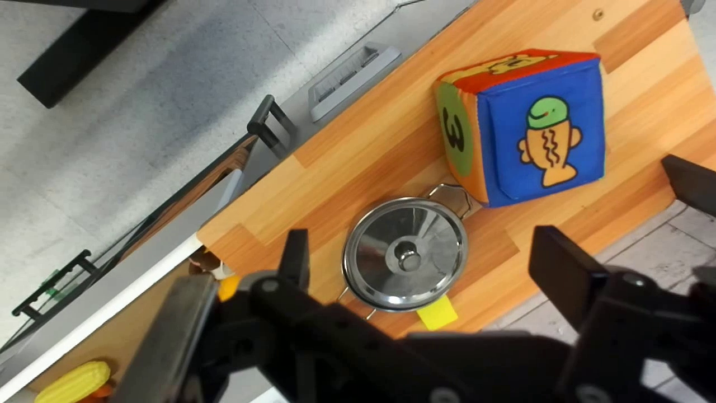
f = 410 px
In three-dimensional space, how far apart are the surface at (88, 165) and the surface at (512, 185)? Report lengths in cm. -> 92.9 centimetres
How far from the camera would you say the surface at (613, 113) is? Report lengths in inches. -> 12.3 inches
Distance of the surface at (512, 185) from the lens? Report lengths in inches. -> 9.3 inches
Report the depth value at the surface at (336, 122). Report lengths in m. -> 0.318 metres
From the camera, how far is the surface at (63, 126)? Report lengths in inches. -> 33.3 inches
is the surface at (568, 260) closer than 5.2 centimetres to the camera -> no
